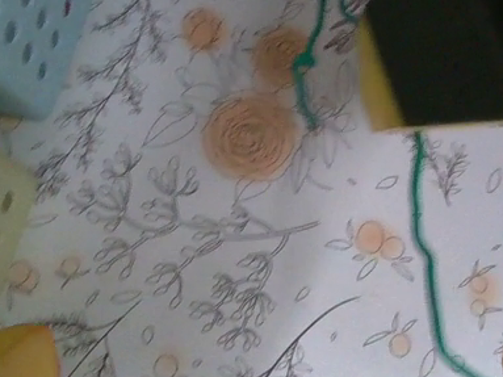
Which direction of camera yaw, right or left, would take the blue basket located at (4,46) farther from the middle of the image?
right
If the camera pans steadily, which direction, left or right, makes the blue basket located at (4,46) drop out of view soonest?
right
